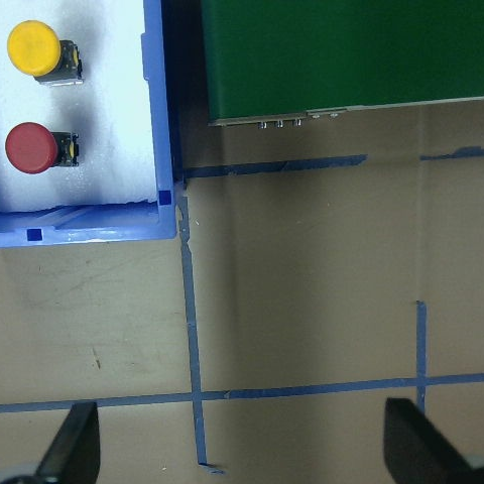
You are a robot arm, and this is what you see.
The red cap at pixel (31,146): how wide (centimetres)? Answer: I'd say 3.8 centimetres.
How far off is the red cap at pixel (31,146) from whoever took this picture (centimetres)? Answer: 35.1 centimetres or so.
